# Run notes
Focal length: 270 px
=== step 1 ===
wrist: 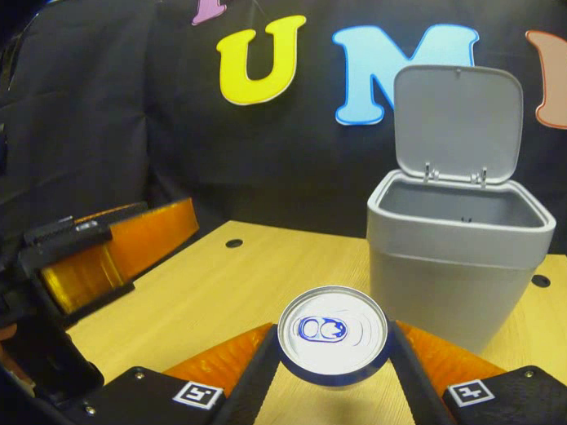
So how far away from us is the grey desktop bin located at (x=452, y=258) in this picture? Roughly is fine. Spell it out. Two hundred seven millimetres
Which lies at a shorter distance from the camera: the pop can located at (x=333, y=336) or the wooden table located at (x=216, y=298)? The pop can
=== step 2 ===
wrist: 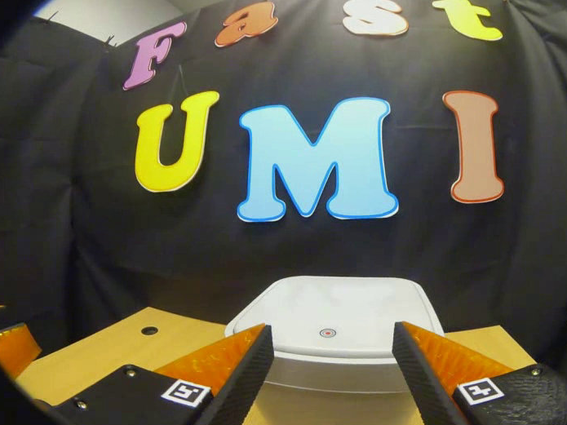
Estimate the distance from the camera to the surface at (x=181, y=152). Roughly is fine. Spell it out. Six hundred forty millimetres
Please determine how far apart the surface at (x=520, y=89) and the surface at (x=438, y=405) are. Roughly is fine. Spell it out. Seven hundred seventy-five millimetres
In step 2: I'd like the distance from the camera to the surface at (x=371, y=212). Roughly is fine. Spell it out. Four hundred ninety-seven millimetres
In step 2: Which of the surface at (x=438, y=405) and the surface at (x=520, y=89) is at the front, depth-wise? The surface at (x=438, y=405)
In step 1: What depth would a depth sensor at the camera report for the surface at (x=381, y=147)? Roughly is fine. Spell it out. Five hundred fifty-six millimetres
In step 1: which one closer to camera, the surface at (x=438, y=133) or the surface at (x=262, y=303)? The surface at (x=438, y=133)
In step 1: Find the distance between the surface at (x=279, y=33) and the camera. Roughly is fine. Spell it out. Five hundred sixty-one millimetres
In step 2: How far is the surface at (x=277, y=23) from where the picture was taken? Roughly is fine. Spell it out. Five hundred eighty-seven millimetres
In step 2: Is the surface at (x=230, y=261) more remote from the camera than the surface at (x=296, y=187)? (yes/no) Yes
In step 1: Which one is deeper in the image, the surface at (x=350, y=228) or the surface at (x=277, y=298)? The surface at (x=350, y=228)
